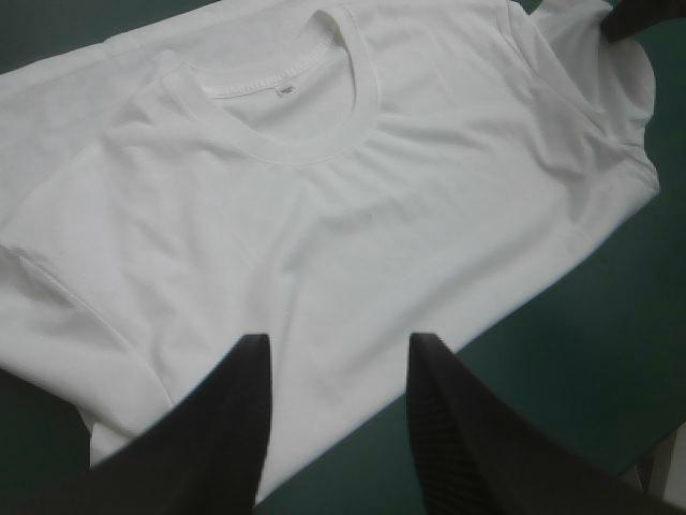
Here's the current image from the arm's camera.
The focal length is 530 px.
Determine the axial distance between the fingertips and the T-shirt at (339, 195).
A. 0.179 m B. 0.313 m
B
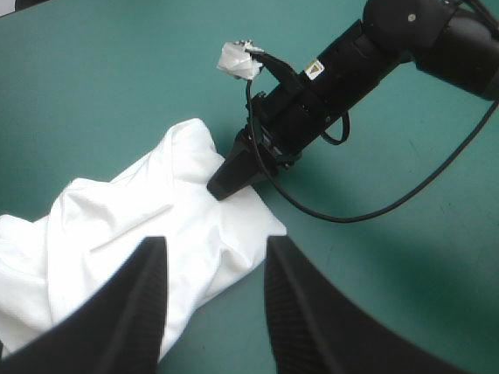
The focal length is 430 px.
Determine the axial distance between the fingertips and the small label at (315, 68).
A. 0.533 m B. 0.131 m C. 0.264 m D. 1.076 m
C
